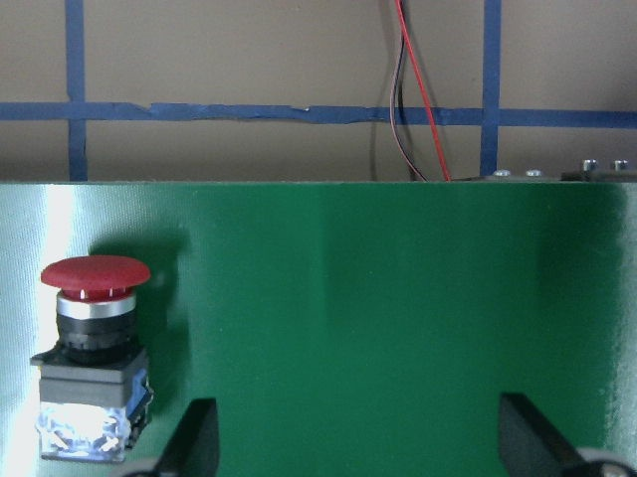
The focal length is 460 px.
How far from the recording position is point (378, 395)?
0.21 meters

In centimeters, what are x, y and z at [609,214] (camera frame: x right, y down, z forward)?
(12.9, -1.1, 20.6)

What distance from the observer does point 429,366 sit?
0.21 meters

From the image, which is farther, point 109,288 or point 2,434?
point 2,434

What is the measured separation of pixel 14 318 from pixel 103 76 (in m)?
0.14

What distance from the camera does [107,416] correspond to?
17.8cm

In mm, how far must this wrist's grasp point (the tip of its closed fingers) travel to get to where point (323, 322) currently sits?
51

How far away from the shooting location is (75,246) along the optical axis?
7.85 inches

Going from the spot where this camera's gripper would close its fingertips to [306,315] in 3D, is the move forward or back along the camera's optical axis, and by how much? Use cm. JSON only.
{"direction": "forward", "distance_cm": 4.5}

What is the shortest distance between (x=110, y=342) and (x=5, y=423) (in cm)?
7.4

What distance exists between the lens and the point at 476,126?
270 millimetres

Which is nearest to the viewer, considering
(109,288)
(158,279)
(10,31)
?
(109,288)

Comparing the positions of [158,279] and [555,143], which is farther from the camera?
[555,143]

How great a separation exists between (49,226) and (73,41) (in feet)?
0.40

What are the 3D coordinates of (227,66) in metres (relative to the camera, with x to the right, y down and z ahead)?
(-0.053, -0.098, 0.262)

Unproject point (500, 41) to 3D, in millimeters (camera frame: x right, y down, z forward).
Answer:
(103, -114, 266)

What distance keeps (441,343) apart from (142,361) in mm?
130

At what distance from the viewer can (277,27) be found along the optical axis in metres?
0.26

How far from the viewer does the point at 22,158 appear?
26.3 cm

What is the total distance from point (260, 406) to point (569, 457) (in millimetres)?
133

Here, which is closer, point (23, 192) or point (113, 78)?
point (23, 192)

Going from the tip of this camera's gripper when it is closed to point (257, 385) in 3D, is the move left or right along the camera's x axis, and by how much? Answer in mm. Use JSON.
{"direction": "left", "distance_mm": 40}

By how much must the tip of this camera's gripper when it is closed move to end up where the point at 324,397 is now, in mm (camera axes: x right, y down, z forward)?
(-10, 14, 48)

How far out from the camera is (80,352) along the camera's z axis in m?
0.18

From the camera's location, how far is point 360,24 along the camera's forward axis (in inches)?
10.32

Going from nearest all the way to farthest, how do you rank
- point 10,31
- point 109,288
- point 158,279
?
point 109,288
point 158,279
point 10,31
